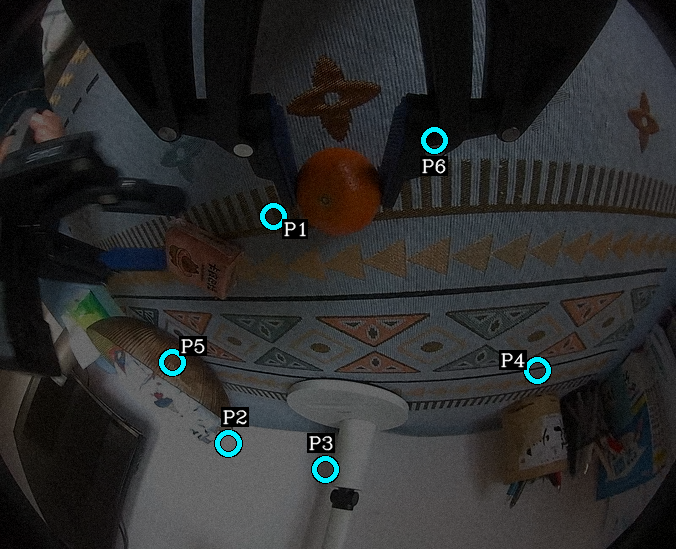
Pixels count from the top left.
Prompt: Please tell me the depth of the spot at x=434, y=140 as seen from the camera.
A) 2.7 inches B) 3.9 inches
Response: A

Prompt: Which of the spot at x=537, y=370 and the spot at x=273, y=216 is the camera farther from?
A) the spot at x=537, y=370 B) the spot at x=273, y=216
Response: A

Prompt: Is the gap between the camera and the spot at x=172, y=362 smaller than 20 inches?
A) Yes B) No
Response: A

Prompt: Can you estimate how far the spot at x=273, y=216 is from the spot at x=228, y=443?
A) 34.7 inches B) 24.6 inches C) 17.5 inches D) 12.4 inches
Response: C

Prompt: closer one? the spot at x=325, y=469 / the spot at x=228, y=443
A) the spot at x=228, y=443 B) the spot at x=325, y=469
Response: B

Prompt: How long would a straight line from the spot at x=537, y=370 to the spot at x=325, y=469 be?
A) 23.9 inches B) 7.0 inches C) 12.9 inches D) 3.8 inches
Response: C

